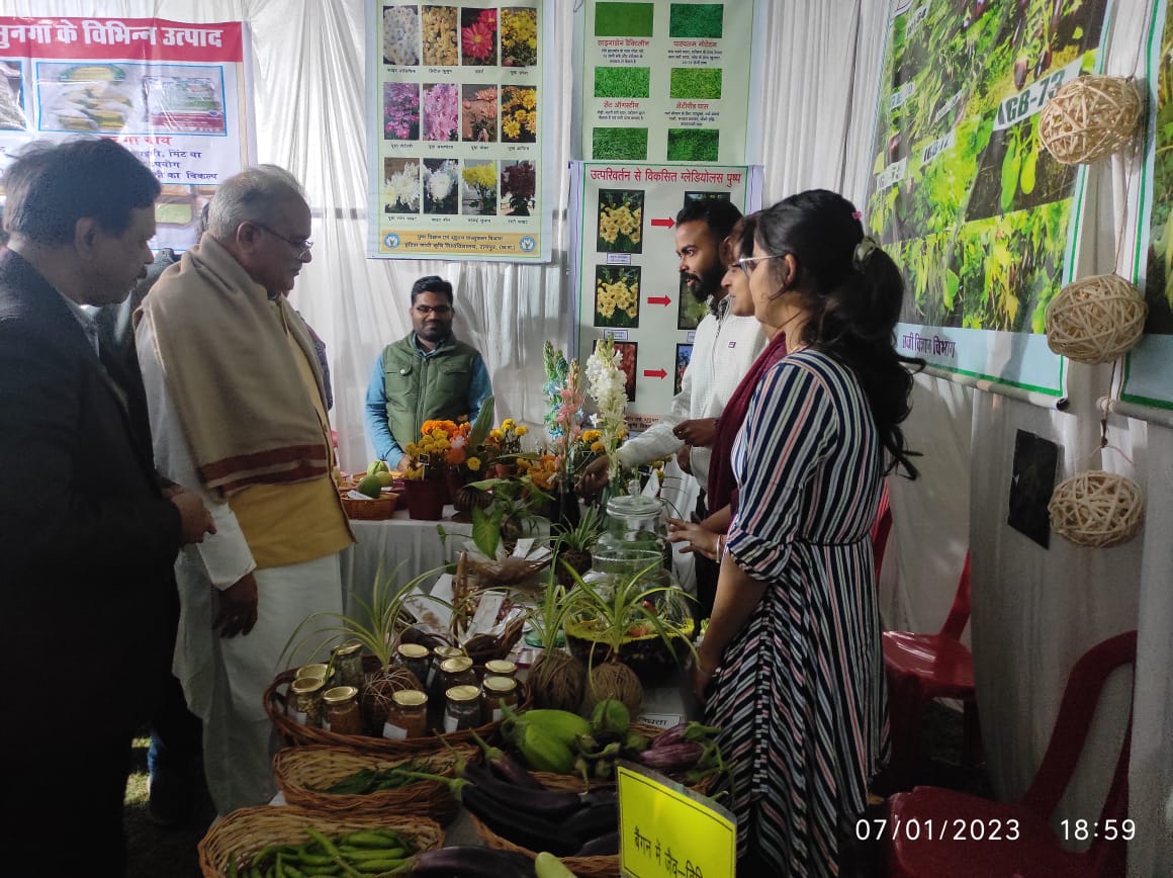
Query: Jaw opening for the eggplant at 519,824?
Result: approximately 0.04 meters
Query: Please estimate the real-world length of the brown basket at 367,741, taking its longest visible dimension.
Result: approximately 0.43 meters
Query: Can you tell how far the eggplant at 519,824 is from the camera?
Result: approximately 1.41 meters
